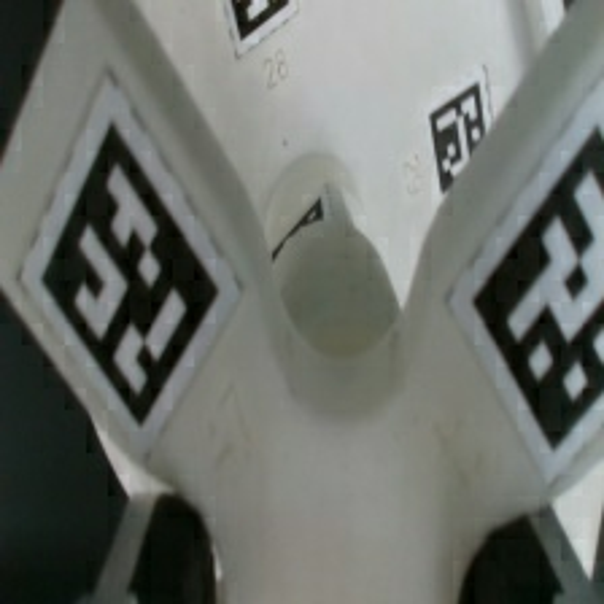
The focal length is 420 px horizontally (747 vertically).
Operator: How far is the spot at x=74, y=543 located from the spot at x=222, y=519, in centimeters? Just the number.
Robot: 18.1
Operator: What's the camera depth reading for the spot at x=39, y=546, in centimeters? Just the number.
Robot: 20.6
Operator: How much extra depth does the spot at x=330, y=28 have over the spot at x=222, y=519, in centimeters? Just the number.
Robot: 9.8
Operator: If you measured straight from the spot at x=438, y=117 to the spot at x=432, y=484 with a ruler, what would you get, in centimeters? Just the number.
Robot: 12.6
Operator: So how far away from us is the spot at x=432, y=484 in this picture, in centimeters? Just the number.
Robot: 6.1
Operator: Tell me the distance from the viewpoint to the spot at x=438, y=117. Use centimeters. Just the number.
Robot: 16.9
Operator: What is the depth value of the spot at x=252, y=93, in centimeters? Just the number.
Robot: 14.5
